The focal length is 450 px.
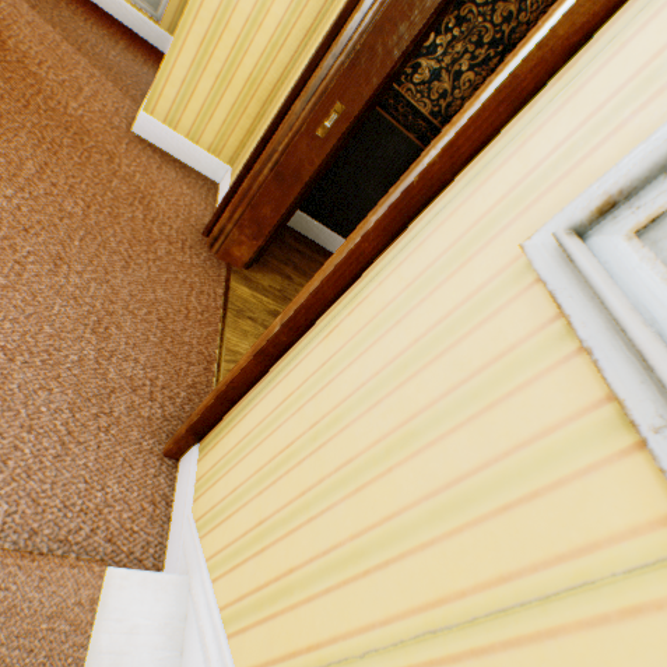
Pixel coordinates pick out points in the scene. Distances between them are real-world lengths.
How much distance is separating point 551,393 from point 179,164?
3271 mm

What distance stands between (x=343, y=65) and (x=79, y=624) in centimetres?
242

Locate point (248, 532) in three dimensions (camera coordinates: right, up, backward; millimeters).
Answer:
(-235, -550, -1202)

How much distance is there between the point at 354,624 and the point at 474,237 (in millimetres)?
786

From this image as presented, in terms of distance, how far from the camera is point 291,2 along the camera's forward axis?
277 centimetres

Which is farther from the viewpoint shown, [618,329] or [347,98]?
[347,98]

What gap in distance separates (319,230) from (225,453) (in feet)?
8.78

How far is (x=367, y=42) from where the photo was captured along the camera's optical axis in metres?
2.15

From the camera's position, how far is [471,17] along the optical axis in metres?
2.91

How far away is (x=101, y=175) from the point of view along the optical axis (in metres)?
2.67

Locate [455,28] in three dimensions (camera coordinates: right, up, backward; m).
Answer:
(0.77, 1.91, -2.95)

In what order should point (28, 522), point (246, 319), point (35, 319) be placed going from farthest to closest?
point (246, 319) → point (35, 319) → point (28, 522)

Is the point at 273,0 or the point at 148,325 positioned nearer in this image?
the point at 148,325

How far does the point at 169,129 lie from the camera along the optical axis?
3.20 m

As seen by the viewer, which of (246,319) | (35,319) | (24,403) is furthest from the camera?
(246,319)

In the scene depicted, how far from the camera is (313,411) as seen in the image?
117 centimetres

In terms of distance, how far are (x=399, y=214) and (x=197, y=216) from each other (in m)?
2.25

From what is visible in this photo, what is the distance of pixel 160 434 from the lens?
6.11ft

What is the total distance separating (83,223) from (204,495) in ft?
5.33

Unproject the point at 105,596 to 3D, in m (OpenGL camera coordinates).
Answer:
(-0.63, -0.73, -1.19)

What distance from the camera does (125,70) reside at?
12.0ft

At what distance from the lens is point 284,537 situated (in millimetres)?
1056
